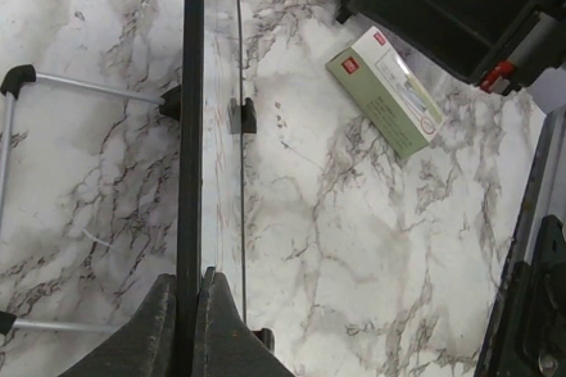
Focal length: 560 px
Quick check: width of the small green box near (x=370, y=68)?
2.1 inches.
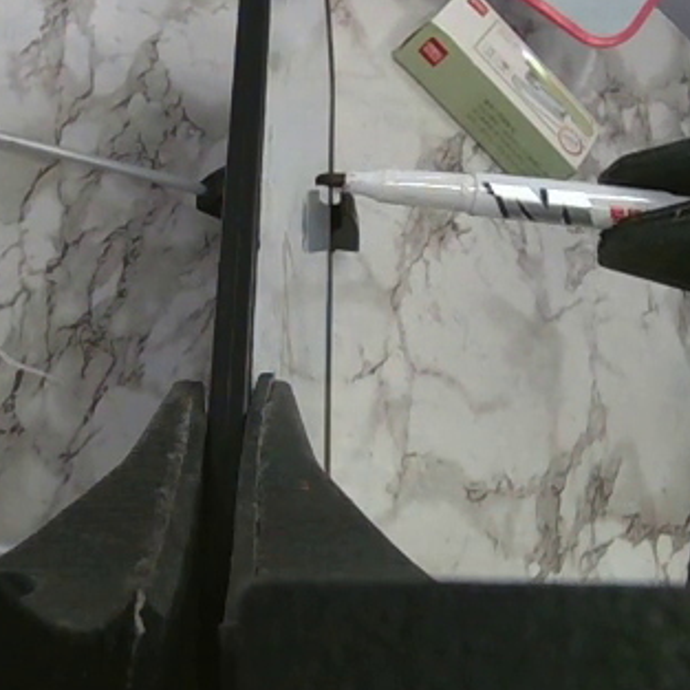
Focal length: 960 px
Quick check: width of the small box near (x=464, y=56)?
2.2 inches.
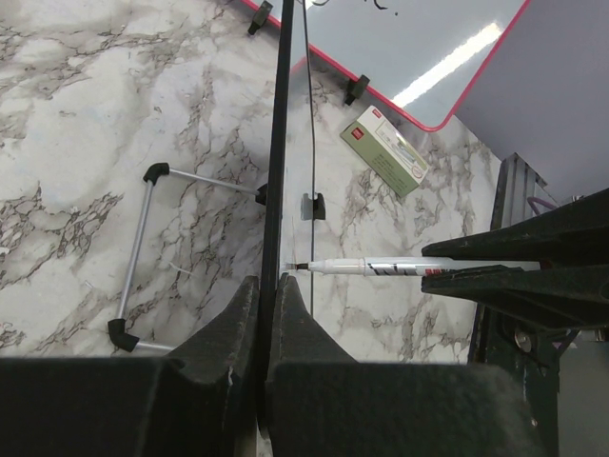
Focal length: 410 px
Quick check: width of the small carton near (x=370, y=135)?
2.1 inches.
